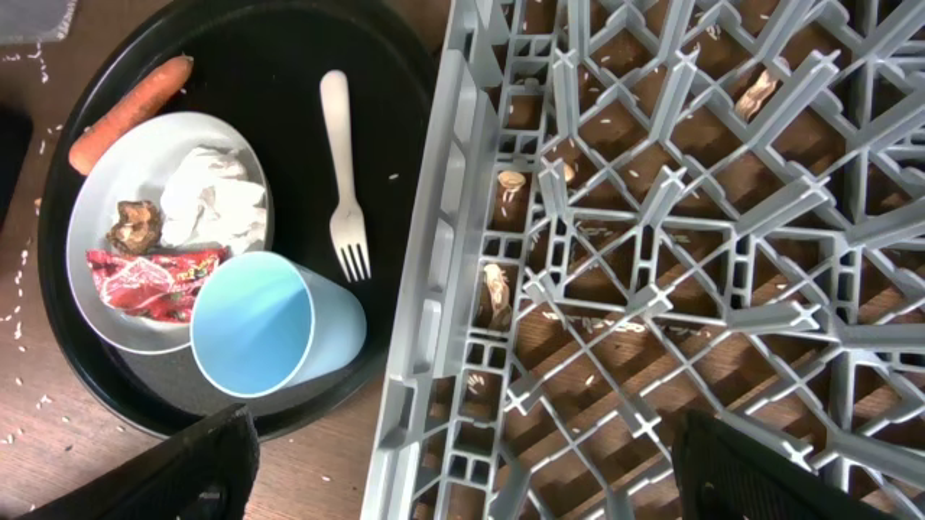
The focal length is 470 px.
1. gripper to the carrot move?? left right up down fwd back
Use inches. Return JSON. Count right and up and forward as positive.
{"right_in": -10.3, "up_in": 1.2, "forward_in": 12.8}
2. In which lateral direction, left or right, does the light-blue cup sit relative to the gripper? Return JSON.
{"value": "left"}
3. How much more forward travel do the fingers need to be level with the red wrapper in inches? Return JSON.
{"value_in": 9.7}
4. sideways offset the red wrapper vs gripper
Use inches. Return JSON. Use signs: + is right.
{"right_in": -9.5}
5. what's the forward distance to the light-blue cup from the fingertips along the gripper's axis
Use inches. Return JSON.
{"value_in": 7.5}
